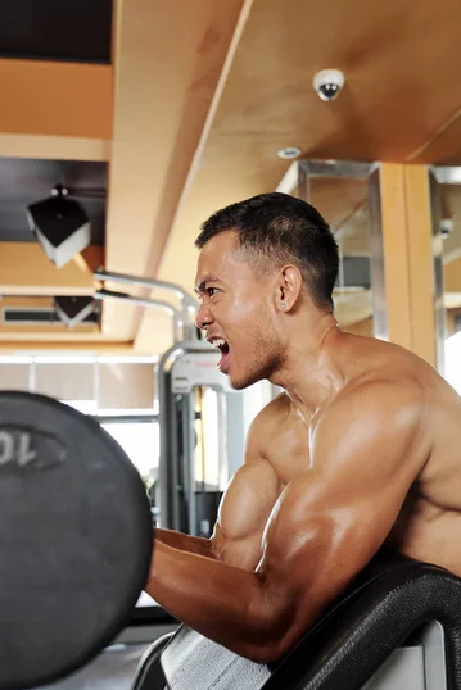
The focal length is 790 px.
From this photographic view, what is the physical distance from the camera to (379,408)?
2.99 ft

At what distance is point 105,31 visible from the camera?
324 centimetres

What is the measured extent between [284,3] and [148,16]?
558 mm

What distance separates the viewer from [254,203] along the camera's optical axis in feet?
4.03

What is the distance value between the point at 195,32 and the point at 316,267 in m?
1.78

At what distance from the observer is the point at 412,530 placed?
1.02 meters

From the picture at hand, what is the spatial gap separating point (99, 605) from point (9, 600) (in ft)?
0.19

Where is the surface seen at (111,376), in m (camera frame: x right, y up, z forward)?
(-1.49, -0.39, 9.84)

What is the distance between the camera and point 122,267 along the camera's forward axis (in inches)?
229

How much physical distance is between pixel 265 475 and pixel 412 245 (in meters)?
2.32

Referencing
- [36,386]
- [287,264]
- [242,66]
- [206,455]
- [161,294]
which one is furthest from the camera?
[36,386]

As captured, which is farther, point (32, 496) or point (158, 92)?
point (158, 92)

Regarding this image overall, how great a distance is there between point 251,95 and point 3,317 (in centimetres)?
593

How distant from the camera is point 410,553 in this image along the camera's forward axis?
102 centimetres

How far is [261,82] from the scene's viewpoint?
2.69 meters

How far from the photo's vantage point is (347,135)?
3132mm

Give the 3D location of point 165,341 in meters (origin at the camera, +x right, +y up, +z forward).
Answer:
(-0.73, 0.04, 8.73)

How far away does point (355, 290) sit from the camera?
3525 mm

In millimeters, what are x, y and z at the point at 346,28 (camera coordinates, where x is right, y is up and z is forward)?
(341, 933, 2335)

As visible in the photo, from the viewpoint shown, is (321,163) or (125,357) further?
(125,357)

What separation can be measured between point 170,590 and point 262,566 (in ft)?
0.42

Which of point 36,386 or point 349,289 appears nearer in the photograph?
point 349,289

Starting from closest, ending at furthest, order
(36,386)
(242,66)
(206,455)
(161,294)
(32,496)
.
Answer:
(32,496), (242,66), (206,455), (161,294), (36,386)
